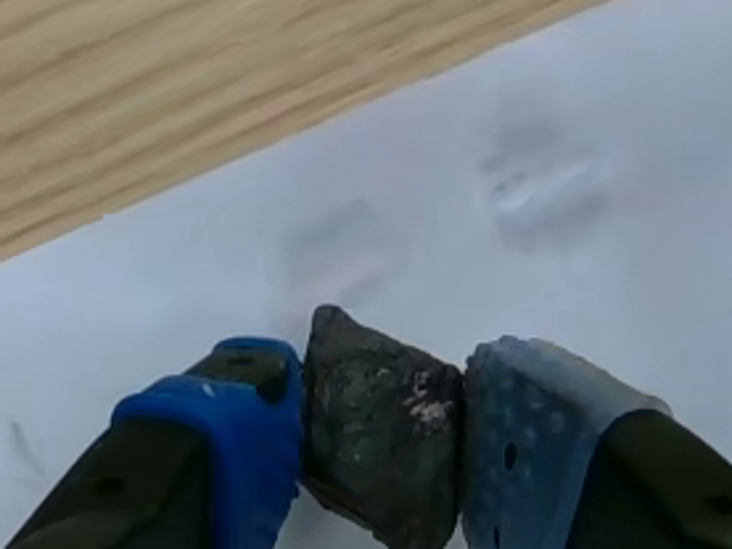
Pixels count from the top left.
**Question:** What's the spatial distance between the dark grey mineral chunk near (381, 423) and the white paper sheet near (683, 244) in inches? No need to be exact.
**Answer:** Roughly 2 inches.

**Question:** Give me the range from the camera to the surface at (463, 104). (Unit: inches) No need to be exact.
**Answer:** Around 5 inches.

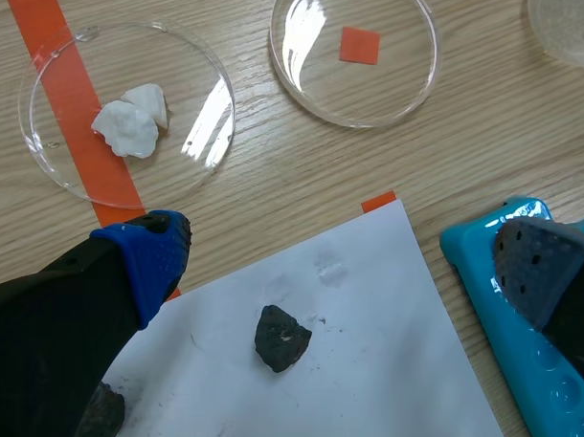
**Question:** What's the spatial distance between the white sheet near (393, 372) and the surface at (288, 427) in inches? No need to be exact.
**Answer:** Roughly 2 inches.

**Question:** Give me the range from the camera to the dark stone near (282, 338). (Unit: inches) No need to be exact.
**Answer:** Around 6 inches.

